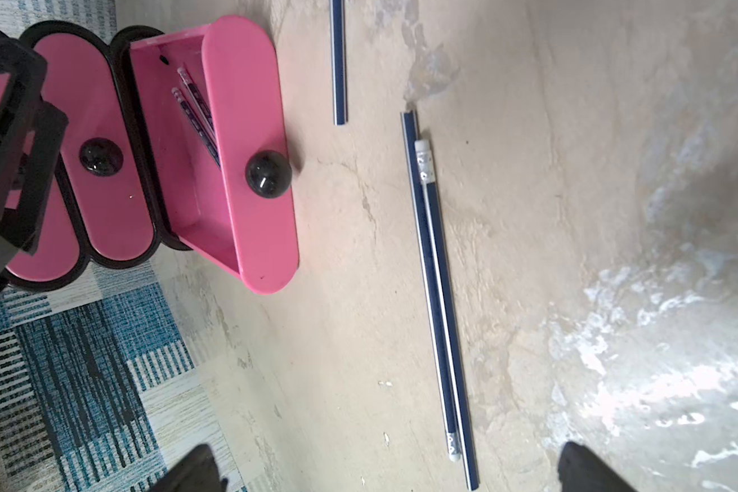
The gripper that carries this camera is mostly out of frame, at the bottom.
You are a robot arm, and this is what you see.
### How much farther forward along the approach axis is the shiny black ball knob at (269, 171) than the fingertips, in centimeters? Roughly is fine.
about 19 centimeters

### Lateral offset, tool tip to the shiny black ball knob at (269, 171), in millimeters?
82 millimeters to the left

